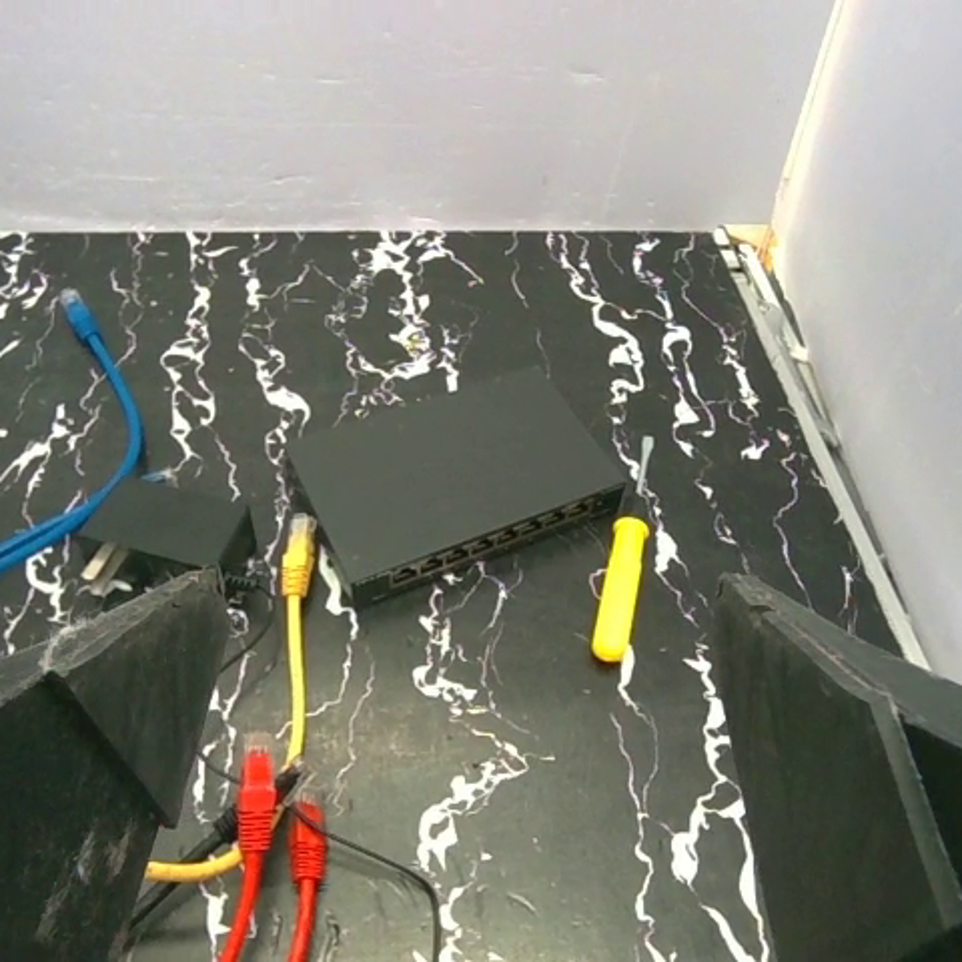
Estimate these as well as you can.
> Would a block dropped immediately to the image-right of the small black block at 169,530 crowd the space between the small black block at 169,530 and the switch?
Yes.
> If a push sent the switch sliding toward the small black block at 169,530, which direction would it head from the camera's viewpoint, right or left?
Left.
